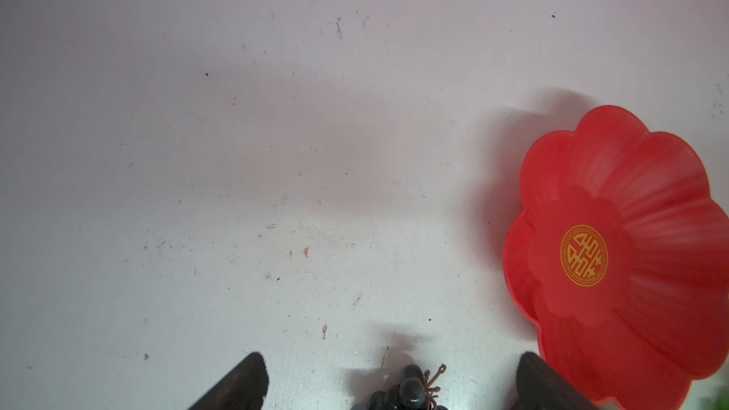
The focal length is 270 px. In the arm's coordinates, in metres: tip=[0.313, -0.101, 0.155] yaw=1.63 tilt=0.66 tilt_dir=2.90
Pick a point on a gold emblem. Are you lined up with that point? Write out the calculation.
Gold emblem: pixel (584, 250)
Spot straight below the gripper: (351, 307)
Offset right in the picture ≈ 0.243 m
Offset up in the picture ≈ 0.045 m
Picture right, in the arm's axes = (cos(yaw), sin(yaw)) = (cos(1.63), sin(1.63)) = (-0.059, 0.998)
Picture up, in the arm's axes = (-sin(yaw), cos(yaw)) = (-0.998, -0.059)
Move = offset right × picture right + offset up × picture up = 0.243 × (-0.059, 0.998) + 0.045 × (-0.998, -0.059) = (-0.059, 0.240) m
Goal = tip + move = (0.313, -0.101) + (-0.059, 0.240) = (0.254, 0.139) m
Distance to move = √((-0.059)² + 0.240²) = 0.247 m
Lined up (within 0.02 m)? 0.247 ≥ 0.02, so no
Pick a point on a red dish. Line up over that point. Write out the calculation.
Red dish: pixel (622, 252)
Spot straight below the gripper: (351, 307)
Offset right in the picture ≈ 0.292 m
Offset up in the picture ≈ 0.044 m
Picture right, in the arm's axes = (cos(yaw), sin(yaw)) = (cos(1.63), sin(1.63)) = (-0.059, 0.998)
Picture up, in the arm's axes = (-sin(yaw), cos(yaw)) = (-0.998, -0.059)
Move = offset right × picture right + offset up × picture up = 0.292 × (-0.059, 0.998) + 0.044 × (-0.998, -0.059) = (-0.061, 0.289) m
Goal = tip + move = (0.313, -0.101) + (-0.061, 0.289) = (0.252, 0.188) m
Distance to move = √((-0.061)² + 0.289²) = 0.295 m
Already lined up (within 0.02 m)? 0.295 ≥ 0.02, so no
